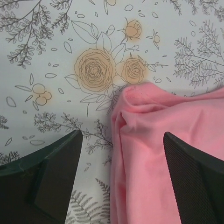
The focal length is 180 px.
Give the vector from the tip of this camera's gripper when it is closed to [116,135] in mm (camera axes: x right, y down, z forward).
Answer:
(-3, 4, 29)

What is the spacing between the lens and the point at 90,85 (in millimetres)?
169

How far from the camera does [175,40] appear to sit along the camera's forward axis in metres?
0.202

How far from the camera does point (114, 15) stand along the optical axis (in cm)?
16.7

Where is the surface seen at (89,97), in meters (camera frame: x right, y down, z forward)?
(-0.020, -0.013, 0.171)

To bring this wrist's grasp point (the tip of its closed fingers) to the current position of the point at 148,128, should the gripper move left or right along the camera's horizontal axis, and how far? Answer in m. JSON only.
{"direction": "right", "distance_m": 0.026}

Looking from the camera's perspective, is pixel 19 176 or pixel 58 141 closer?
pixel 19 176

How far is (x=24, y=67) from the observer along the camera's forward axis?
0.474 feet

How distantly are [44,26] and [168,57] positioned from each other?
0.424 feet

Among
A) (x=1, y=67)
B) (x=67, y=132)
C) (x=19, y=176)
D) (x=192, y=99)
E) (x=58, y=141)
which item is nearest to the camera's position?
(x=19, y=176)

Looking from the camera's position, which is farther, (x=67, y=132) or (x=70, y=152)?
(x=67, y=132)

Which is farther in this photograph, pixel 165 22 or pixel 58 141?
pixel 165 22

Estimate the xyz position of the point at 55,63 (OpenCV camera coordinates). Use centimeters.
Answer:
(-4.6, -4.0, 15.3)

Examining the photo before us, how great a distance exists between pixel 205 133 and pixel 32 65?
0.194 meters

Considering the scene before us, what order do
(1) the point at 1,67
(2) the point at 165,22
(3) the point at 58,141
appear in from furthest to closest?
(2) the point at 165,22 → (1) the point at 1,67 → (3) the point at 58,141

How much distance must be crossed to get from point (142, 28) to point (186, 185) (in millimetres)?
151

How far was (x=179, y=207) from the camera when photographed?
10.3 centimetres

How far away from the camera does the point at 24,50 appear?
0.142 metres

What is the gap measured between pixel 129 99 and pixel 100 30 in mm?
68

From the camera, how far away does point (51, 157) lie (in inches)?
3.60

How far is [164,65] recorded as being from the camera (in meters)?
0.201

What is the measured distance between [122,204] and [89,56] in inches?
5.79

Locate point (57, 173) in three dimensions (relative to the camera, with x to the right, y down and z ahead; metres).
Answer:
(-0.029, 0.032, 0.097)

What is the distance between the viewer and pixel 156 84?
0.201 metres

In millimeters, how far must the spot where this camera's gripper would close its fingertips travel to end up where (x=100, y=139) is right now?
39

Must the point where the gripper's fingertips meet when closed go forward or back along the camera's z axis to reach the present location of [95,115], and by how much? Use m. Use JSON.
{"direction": "forward", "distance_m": 0.027}

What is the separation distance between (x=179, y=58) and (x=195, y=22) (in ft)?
0.158
